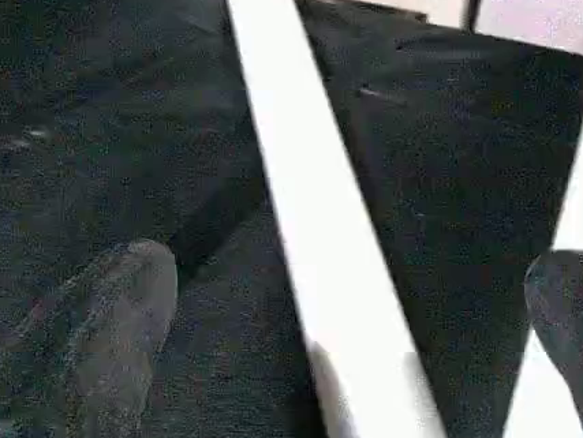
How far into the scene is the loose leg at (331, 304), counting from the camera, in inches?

6.3 inches

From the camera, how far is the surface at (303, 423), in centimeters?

15.2 centimeters

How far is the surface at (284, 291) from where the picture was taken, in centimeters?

18.7 centimeters

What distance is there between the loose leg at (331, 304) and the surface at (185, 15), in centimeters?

24.3 centimeters

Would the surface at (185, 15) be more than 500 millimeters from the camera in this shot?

no

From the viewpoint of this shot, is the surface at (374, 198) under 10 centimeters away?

no

